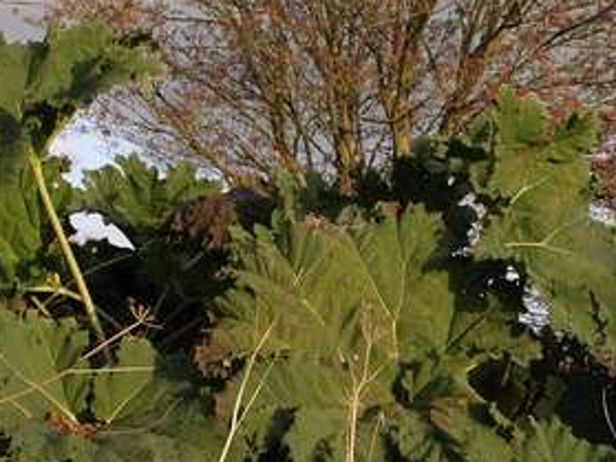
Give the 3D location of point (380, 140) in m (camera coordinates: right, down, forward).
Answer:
(0.74, -0.92, 13.76)

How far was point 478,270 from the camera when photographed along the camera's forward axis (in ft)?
17.1

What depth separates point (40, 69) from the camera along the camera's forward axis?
5.45 m

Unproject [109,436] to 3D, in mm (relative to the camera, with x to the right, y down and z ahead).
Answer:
(-673, 699, 4631)

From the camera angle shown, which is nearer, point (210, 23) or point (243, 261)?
point (243, 261)

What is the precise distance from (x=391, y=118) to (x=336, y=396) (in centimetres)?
859

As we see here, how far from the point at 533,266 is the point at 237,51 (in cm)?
882

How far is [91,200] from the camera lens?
244 inches

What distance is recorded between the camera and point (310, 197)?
19.1 feet

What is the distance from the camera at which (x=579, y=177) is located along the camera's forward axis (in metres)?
5.31

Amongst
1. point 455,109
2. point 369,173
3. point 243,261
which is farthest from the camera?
point 455,109

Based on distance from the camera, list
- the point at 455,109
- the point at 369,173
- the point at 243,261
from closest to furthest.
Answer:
the point at 243,261 → the point at 369,173 → the point at 455,109

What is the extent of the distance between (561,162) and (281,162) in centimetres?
832

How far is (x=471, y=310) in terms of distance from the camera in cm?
517

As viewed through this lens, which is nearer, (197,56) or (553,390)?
(553,390)

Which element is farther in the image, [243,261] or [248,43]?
[248,43]

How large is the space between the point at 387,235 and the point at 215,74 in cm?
868

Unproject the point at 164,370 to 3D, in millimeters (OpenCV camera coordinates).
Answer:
(-527, 514, 5018)

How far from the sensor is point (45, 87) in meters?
5.38

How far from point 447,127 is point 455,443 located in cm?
847

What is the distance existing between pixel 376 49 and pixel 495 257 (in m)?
8.24

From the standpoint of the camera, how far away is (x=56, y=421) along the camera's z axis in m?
4.75

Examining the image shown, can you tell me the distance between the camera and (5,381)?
4.78 m
